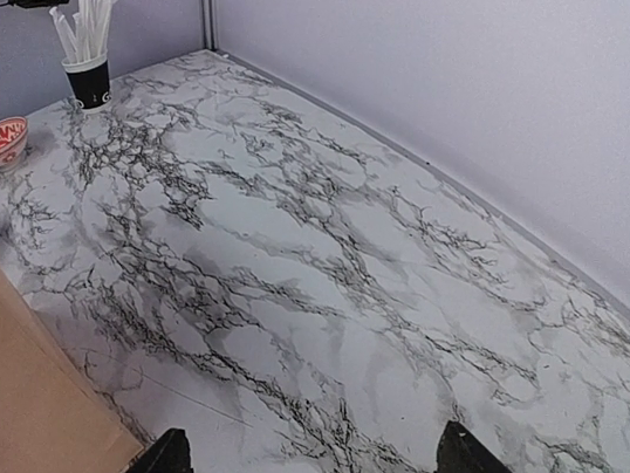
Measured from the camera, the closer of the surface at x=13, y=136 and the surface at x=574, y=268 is the surface at x=574, y=268.
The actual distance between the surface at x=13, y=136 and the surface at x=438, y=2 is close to 70.3 cm.
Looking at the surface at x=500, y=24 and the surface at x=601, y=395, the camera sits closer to the surface at x=601, y=395.
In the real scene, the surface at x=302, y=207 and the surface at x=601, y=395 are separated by 41.3 cm, point to point.
